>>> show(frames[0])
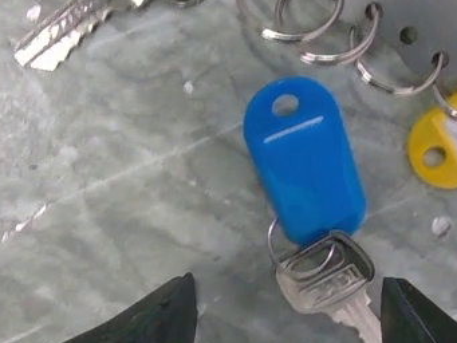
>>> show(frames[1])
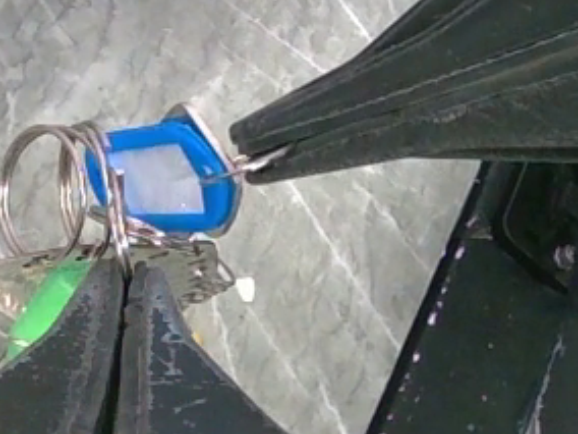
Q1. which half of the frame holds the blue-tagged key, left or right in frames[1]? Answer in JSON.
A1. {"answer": "left"}

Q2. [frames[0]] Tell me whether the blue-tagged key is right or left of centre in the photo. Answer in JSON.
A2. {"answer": "right"}

